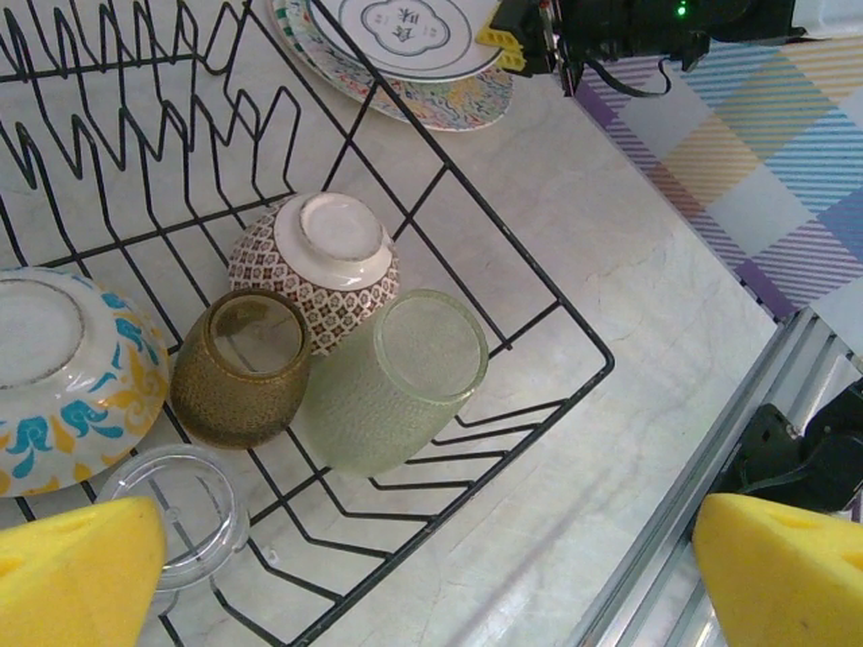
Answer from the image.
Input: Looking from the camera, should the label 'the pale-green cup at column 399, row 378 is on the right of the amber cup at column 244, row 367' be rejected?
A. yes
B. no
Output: B
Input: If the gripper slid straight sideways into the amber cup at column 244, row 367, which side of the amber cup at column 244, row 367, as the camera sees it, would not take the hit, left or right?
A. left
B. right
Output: A
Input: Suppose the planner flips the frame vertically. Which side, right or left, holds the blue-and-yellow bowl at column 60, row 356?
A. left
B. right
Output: A
